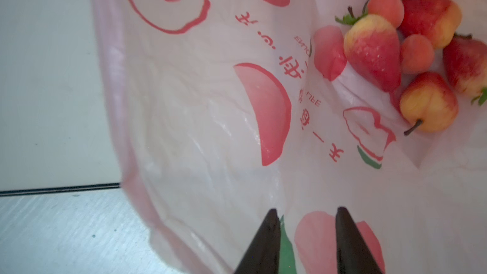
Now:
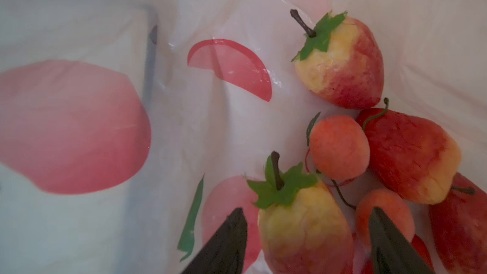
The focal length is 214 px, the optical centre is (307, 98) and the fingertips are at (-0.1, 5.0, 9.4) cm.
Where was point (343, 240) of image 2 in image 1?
[395, 35]
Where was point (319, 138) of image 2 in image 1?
[373, 1]
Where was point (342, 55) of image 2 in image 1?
out of view
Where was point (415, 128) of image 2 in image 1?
out of view
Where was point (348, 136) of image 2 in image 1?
out of view
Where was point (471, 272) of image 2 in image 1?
[467, 75]
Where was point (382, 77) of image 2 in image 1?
out of view
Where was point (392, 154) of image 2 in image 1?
[418, 14]
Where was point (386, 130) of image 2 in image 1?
[413, 4]
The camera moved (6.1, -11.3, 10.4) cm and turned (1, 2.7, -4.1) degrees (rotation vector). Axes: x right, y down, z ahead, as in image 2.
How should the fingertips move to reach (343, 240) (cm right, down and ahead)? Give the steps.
In image 1: (395, 35)
Lens distortion: small, but non-square pixels can throw off triangulation
Estimated depth ≈ 10.3 cm
Right of the camera ≈ 1.7 cm
Down from the camera ≈ 6.4 cm
From the fingertips = (right, down, depth) - fingertips = (1.7, 6.4, 10.3) - (-0.1, 5.0, 9.4) = (1.8, 1.4, 0.9) cm
If I closed now, would that point be between the fingertips? maybe
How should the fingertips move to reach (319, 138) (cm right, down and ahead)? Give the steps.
In image 1: (373, 1)
Lens distortion: small, but non-square pixels can throw off triangulation
Estimated depth ≈ 13.6 cm
Right of the camera ≈ 0.7 cm
Down from the camera ≈ 2.4 cm
From the fingertips = (right, down, depth) - fingertips = (0.7, 2.4, 13.6) - (-0.1, 5.0, 9.4) = (0.8, -2.6, 4.2) cm
If I closed now, would that point be between the fingertips? no
